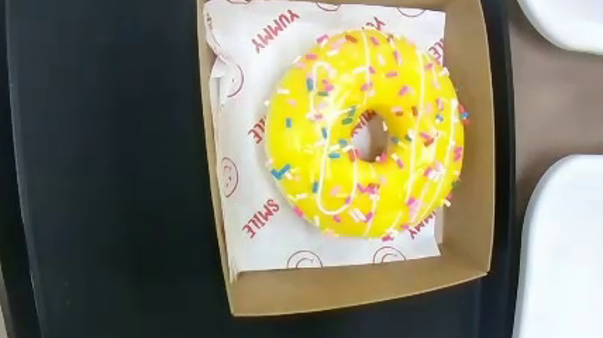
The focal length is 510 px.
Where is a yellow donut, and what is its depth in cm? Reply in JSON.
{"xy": [357, 72], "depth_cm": 20.3}
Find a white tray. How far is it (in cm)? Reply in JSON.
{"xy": [595, 10], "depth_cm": 24.6}
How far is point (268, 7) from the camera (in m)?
0.226
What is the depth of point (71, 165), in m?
0.229
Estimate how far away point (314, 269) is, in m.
0.251
